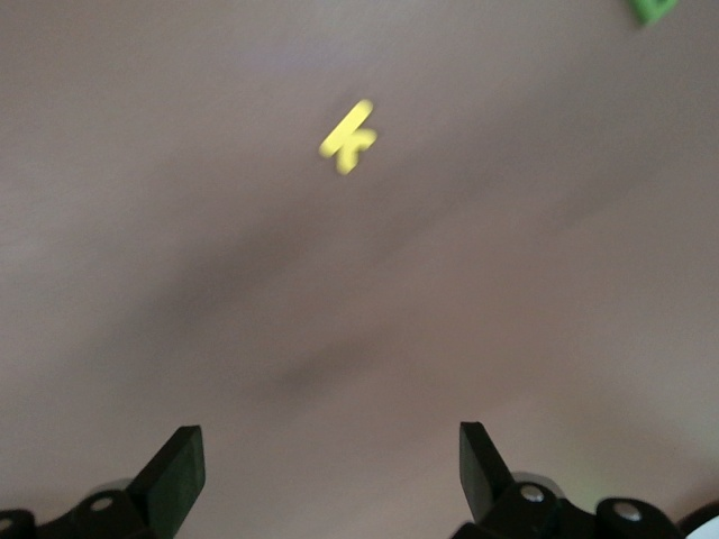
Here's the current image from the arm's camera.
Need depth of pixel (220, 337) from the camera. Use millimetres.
281 mm.

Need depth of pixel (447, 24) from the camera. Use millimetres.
234 mm.

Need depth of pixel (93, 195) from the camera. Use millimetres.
239 mm.

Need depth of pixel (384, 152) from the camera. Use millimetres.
253 mm.

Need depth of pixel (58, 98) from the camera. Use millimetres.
220 mm.

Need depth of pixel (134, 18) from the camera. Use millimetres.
213 mm.

